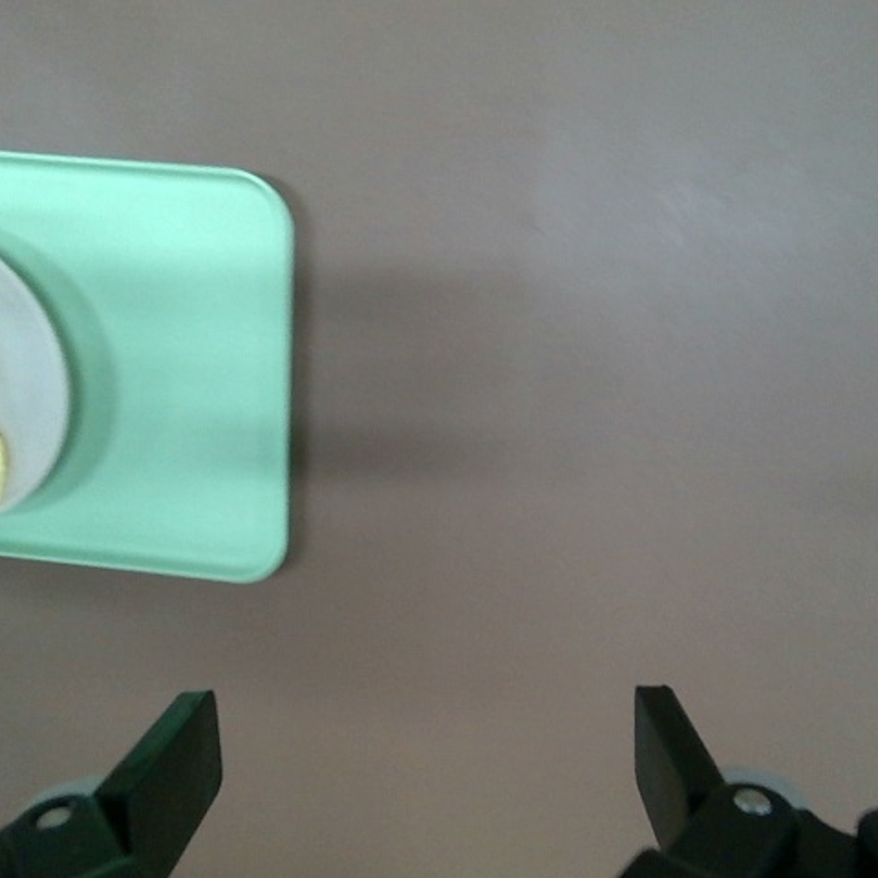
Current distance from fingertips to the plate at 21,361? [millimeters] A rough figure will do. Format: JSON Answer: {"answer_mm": 424}
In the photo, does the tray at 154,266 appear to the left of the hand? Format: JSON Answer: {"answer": true}
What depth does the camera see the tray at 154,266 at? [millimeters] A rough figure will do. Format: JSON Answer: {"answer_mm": 439}
